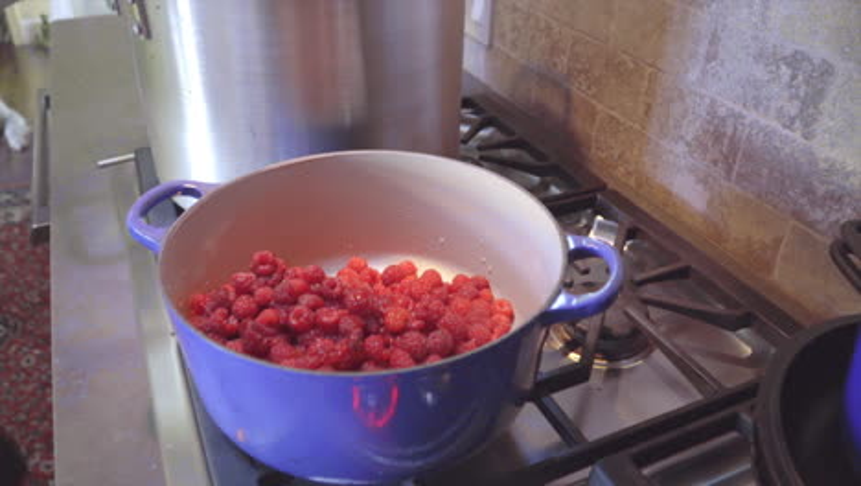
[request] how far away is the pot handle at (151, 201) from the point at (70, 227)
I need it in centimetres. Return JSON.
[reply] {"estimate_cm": 24}
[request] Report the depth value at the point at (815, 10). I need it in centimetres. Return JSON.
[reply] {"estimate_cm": 83}
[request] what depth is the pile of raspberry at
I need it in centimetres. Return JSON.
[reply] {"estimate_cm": 76}
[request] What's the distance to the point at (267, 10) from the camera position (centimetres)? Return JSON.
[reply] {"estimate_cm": 79}
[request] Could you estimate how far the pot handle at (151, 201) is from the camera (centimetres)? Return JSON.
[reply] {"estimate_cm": 80}
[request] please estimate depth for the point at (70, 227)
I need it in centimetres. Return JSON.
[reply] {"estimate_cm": 100}
